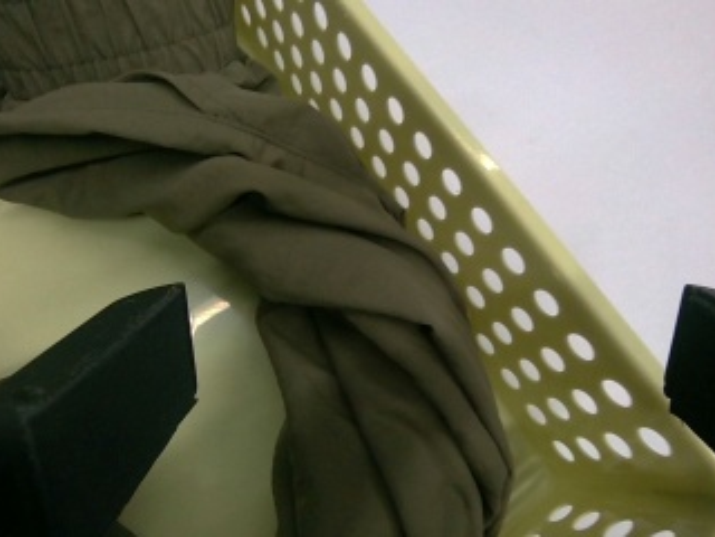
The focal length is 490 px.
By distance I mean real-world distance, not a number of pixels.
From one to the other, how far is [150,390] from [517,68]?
262 mm

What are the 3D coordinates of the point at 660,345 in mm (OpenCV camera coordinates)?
(139, 35, 214)

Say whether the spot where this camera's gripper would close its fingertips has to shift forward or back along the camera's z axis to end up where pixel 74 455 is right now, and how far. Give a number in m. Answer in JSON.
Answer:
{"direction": "back", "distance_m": 0.052}

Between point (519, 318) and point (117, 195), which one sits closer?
point (519, 318)

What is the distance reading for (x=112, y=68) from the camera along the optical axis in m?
0.163

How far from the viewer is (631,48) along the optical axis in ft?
0.922

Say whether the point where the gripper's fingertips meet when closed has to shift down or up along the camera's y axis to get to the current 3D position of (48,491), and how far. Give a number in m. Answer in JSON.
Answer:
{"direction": "down", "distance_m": 0.018}

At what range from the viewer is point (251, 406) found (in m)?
0.189

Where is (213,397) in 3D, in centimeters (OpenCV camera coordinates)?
(-5.5, 4.9, 18.9)

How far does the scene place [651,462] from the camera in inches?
5.05

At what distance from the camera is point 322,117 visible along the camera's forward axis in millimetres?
184

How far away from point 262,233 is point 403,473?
0.083 metres

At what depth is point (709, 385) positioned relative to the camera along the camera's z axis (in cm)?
7.6

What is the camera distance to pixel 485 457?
0.444ft

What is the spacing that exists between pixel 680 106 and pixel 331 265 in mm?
246

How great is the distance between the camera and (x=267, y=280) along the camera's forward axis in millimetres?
153

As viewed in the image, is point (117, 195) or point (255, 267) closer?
point (255, 267)

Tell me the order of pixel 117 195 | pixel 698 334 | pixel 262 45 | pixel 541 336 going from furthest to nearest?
pixel 262 45
pixel 117 195
pixel 541 336
pixel 698 334

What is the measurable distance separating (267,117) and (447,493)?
0.135 m

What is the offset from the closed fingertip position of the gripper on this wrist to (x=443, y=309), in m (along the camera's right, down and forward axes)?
(0.010, 0.005, 0.034)

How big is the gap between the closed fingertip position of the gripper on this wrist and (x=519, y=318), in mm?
52

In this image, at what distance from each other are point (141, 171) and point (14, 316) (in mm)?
79

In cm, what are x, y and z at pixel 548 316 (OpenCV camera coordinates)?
(5.6, 1.4, 13.8)

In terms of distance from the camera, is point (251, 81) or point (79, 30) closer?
point (79, 30)

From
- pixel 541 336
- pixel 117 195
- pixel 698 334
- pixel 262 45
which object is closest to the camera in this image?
pixel 698 334

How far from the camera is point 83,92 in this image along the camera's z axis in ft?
0.513

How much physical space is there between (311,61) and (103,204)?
0.309 feet
